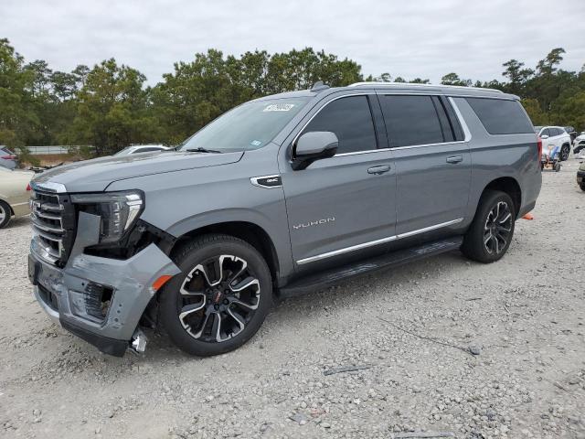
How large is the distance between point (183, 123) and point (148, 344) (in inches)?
1119

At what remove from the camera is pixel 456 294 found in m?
4.27

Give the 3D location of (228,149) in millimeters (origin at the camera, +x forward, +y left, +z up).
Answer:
(3496, 511, 563)

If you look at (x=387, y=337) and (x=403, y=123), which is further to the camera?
(x=403, y=123)

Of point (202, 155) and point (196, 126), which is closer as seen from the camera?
point (202, 155)

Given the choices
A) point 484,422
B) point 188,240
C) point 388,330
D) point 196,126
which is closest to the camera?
point 484,422

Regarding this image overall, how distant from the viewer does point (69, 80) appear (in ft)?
238

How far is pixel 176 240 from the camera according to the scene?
2.92 metres

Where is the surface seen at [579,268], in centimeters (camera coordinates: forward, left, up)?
(488, -323, -55)

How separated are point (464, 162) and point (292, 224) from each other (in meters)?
2.22

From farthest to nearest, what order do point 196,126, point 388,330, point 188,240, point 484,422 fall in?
point 196,126, point 388,330, point 188,240, point 484,422

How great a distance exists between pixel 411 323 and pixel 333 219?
3.65 ft

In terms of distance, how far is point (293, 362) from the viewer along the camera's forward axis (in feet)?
10.2

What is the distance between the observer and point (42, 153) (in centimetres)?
4350

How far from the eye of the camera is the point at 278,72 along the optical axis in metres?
31.3

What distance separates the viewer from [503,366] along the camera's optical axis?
297cm

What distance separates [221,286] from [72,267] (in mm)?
970

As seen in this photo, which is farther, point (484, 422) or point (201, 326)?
point (201, 326)

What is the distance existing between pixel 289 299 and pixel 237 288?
3.88 ft

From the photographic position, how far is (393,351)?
3.21 metres

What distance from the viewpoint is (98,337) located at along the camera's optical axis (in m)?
2.71

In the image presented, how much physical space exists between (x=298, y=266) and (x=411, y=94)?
2.12 m

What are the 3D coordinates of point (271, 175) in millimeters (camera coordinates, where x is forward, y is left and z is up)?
(3205, 159, 327)
